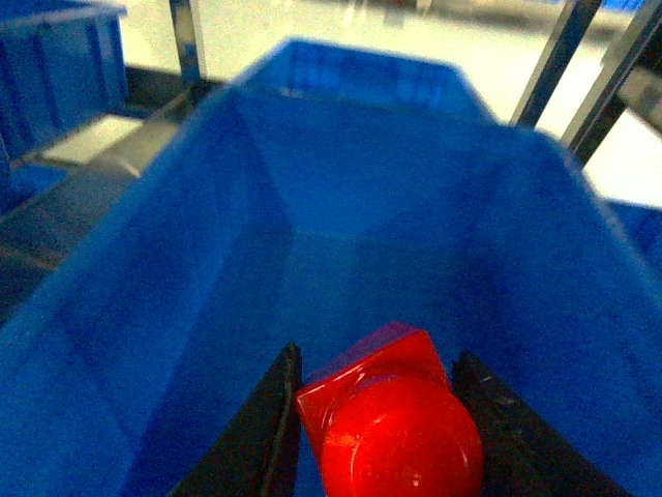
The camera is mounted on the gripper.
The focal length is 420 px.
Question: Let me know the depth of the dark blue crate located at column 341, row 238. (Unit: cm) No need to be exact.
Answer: 50 cm.

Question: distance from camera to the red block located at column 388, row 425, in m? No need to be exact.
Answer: 0.07 m.

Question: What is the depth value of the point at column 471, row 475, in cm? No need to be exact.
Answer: 7 cm.

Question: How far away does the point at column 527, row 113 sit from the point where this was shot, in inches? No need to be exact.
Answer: 30 in.

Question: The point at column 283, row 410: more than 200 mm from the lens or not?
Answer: No.

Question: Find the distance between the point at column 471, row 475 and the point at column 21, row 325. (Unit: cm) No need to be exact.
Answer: 19 cm.

